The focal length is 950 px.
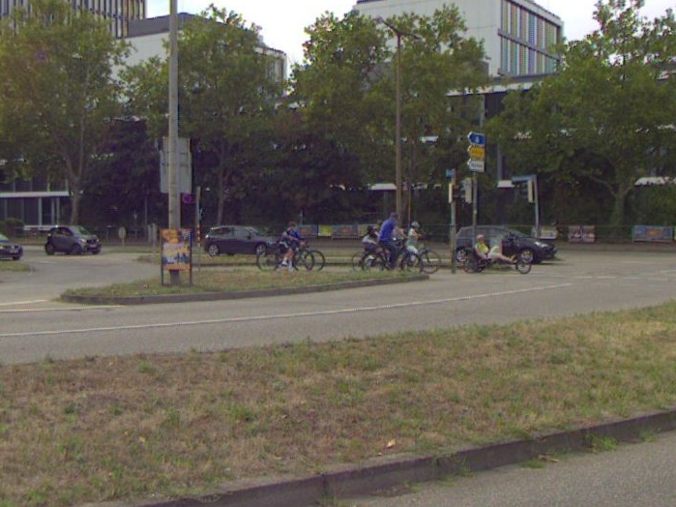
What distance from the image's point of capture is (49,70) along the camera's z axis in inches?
2624

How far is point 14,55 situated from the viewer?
60.9 meters

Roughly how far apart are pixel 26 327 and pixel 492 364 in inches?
245

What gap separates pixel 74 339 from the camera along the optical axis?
1101 cm

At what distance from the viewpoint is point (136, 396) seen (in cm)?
704

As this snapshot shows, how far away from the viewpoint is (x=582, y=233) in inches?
2048

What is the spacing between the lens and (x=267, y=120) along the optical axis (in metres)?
57.6

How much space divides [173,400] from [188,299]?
11409mm

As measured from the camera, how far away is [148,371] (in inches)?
306

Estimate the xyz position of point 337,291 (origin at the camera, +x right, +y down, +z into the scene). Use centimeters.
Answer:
(-8, 79, 2104)

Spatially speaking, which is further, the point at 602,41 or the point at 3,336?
the point at 602,41

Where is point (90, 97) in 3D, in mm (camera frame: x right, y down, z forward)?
(-18808, -11432, 70199)

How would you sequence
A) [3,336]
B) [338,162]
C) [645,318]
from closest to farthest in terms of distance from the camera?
[3,336] → [645,318] → [338,162]

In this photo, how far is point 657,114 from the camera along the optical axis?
163 ft

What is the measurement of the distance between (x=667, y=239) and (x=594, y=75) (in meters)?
8.52

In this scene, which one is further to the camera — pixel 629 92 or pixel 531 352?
pixel 629 92

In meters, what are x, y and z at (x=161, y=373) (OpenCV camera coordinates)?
(-1.44, 0.94, 7.62)

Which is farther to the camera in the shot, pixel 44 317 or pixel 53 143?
pixel 53 143

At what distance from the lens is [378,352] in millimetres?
9393

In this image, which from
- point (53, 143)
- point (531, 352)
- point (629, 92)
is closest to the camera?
point (531, 352)

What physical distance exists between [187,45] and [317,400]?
54.0m

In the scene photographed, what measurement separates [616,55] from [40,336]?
145ft

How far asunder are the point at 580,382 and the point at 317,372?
250cm
